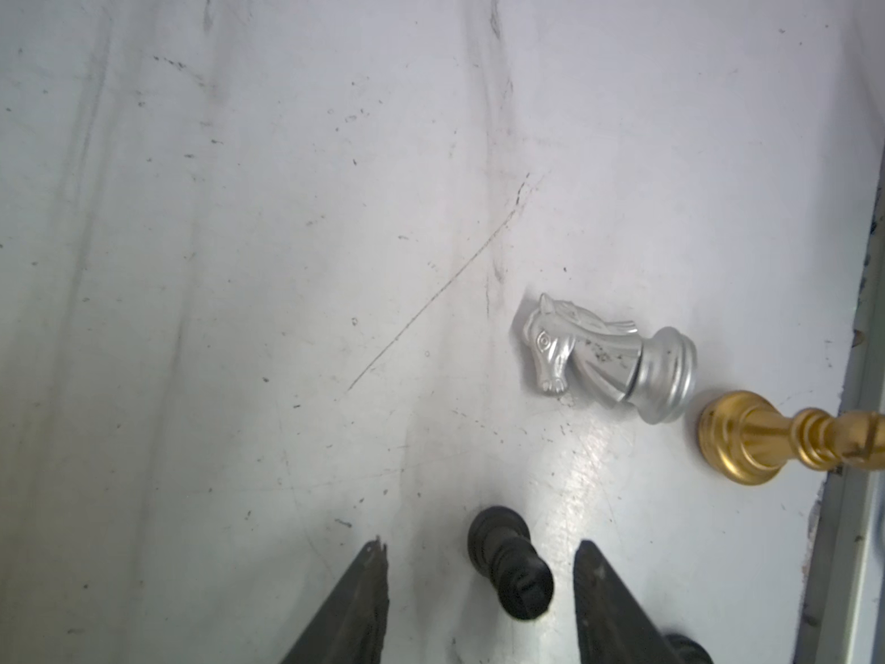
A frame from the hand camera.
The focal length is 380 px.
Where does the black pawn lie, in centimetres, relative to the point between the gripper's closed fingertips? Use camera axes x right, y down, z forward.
(1.0, -0.1, -0.4)
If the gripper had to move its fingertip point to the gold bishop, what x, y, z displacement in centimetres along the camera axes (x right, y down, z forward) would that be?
(8.9, -2.4, 1.0)
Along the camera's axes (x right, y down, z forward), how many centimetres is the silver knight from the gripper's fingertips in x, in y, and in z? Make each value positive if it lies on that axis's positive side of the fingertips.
(4.2, -4.2, 1.8)
